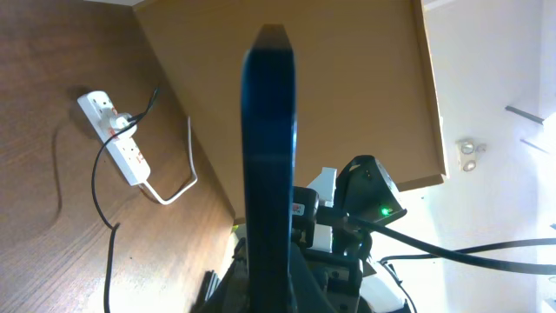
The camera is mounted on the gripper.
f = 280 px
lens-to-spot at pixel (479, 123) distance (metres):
2.6
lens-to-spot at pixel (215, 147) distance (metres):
1.0
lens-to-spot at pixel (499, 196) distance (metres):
2.8
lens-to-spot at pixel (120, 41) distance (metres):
0.7
